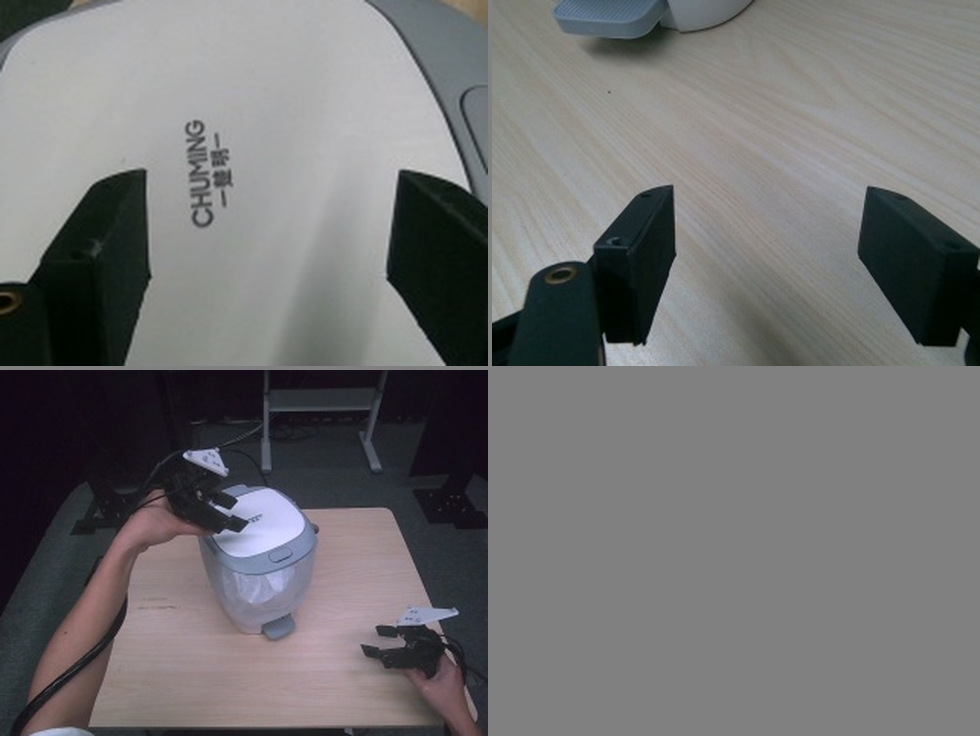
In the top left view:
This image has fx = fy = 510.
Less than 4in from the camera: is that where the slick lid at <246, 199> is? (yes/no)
No
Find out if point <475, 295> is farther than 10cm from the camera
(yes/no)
No
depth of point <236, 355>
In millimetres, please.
Roughly 134mm
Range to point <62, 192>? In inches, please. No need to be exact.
Roughly 6in
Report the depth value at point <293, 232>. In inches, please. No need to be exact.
Roughly 6in
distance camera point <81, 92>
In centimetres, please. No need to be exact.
Roughly 18cm
